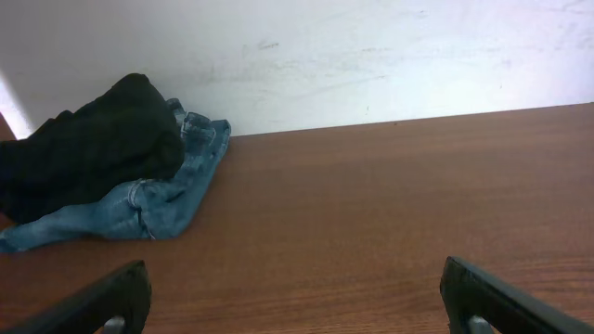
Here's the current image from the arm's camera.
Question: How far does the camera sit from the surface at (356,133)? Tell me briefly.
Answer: The depth of the surface at (356,133) is 59.1 centimeters.

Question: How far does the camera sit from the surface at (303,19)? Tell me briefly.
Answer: The depth of the surface at (303,19) is 52.6 centimeters.

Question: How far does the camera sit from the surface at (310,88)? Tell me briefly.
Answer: The depth of the surface at (310,88) is 58.8 centimeters.

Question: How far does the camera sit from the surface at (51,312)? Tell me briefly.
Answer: The depth of the surface at (51,312) is 6.3 centimeters.

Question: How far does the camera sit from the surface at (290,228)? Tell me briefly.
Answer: The depth of the surface at (290,228) is 36.8 centimeters.

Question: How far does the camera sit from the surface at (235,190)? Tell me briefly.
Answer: The depth of the surface at (235,190) is 45.1 centimeters.

